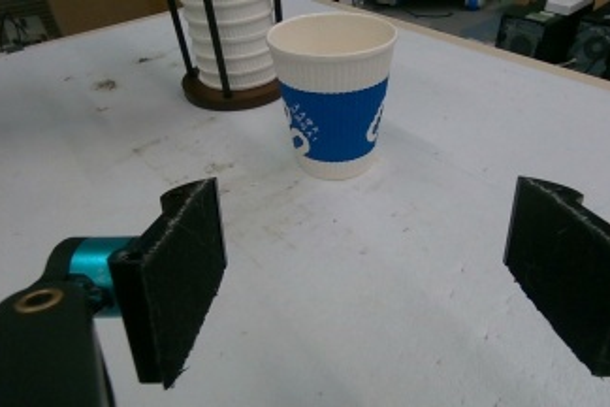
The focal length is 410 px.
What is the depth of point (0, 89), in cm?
41.7
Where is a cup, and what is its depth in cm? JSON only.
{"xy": [351, 65], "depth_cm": 22.6}
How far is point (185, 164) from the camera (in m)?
0.31
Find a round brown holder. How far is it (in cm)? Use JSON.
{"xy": [208, 98], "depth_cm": 36.7}
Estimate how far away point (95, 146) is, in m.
0.33
